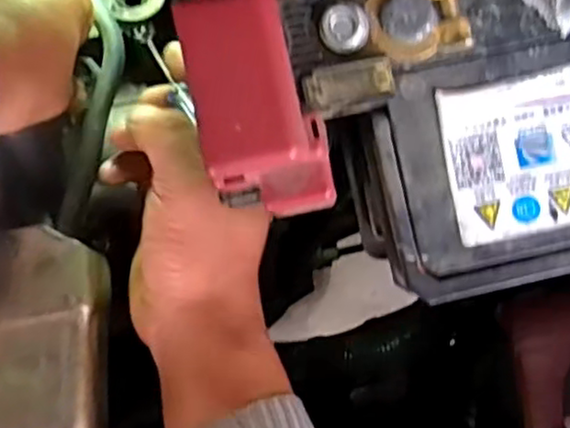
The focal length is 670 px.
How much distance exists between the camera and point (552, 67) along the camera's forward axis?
0.722 feet

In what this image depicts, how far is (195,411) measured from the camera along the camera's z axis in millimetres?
318

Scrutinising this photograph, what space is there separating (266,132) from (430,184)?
0.225ft

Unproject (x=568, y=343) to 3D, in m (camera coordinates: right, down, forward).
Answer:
(0.172, 0.078, 0.394)

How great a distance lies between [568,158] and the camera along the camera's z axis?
0.223 metres

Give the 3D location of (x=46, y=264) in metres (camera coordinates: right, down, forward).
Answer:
(-0.110, 0.022, 0.351)

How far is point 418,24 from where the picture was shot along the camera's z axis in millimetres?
204

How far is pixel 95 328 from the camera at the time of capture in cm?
34.9

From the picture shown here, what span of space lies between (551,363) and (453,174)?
8.49 inches

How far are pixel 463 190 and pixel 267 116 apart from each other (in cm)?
7.9

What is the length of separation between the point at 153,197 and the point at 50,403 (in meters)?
0.100

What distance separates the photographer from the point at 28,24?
29.7cm

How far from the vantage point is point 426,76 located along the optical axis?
0.226 m

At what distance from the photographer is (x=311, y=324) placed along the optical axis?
1.052 metres

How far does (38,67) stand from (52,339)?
4.93 inches

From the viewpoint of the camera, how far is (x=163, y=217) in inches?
12.65

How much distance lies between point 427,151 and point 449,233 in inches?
1.19

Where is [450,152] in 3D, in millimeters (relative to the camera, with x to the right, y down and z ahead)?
(58, -22, 228)
